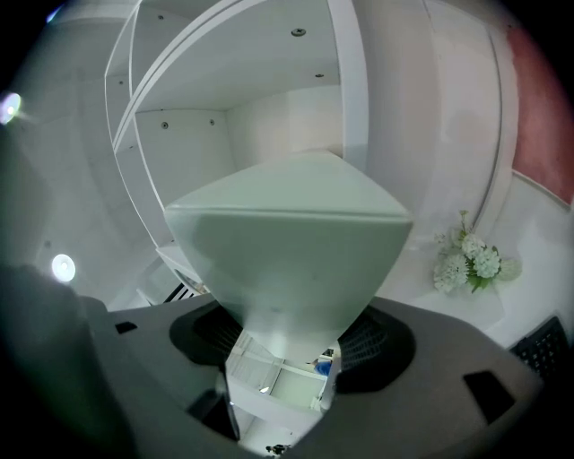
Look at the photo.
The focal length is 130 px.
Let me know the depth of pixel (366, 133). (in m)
About 0.063 metres
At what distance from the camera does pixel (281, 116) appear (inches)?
About 10.1 inches
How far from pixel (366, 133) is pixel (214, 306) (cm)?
About 12.3 centimetres
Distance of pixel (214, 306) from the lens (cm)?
About 5.6 centimetres
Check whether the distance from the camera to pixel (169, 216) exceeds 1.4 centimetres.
Yes
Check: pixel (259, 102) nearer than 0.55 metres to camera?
Yes
